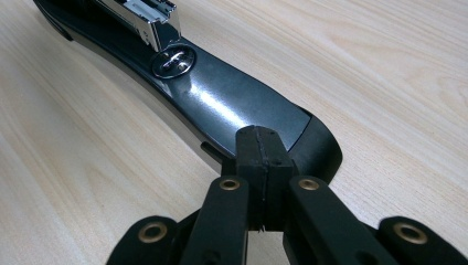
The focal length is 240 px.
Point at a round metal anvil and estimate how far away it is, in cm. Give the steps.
Pixel: (173, 60)
Opposite edges: (153, 72), (193, 52)
Size in pixels = √((193 - 153)² + (72 - 52)²) = 45 px
Actual size ≈ 2.7 cm
Distance = focal length · actual size / size in pixels = 240 · 2.7 / 45 = 14.4 cm
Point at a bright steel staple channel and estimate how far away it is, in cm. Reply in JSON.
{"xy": [149, 19], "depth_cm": 11.5}
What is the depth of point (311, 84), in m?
0.15
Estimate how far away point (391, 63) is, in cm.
16.6
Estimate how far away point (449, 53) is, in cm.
17.2
